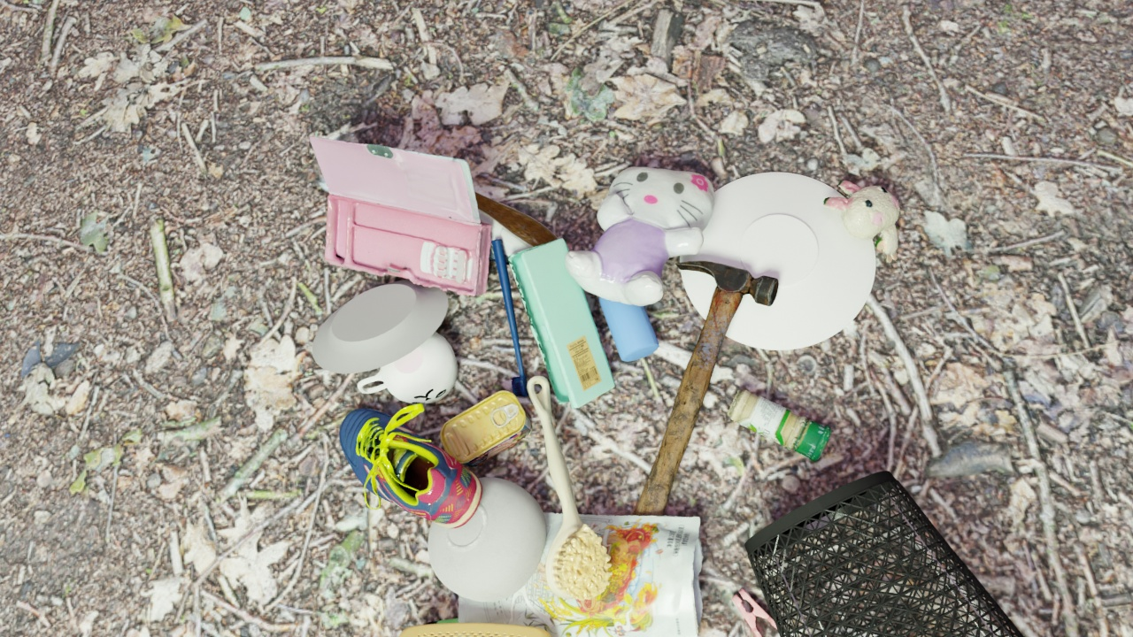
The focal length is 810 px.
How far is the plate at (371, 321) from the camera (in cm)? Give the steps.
Edge pixels: (314, 360), (446, 294)
Physical span parallel to the image plane ≈ 17.6 cm
Apparent span = √((446 − 314)² + (360 − 294)²) = 148 px
Depth = focal length × physical span ÷ apparent span = 810 × 17.6 ÷ 148 = 96.3 cm
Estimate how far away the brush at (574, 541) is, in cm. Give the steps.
Edge pixels: (542, 376), (563, 598)
Physical span parallel to the image plane ≈ 24.2 cm
Apparent span = √((563 − 542)² + (598 − 376)²) = 223 px
Depth = focal length × physical span ÷ apparent span = 810 × 24.2 ÷ 223 = 87.9 cm
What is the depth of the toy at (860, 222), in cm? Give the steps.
Edge pixels: (825, 199), (898, 246)
Physical span parallel to the image plane ≈ 10.1 cm
Apparent span = √((898 − 825)² + (246 − 199)²) = 87 px
Depth = focal length × physical span ÷ apparent span = 810 × 10.1 ÷ 87 = 94.0 cm
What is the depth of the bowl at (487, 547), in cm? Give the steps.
Edge pixels: (487, 477), (487, 602)
Physical span parallel to the image plane ≈ 13.6 cm
Apparent span = 602 − 477 = 125 px
Depth = focal length × physical span ÷ apparent span = 810 × 13.6 ÷ 125 = 88.1 cm
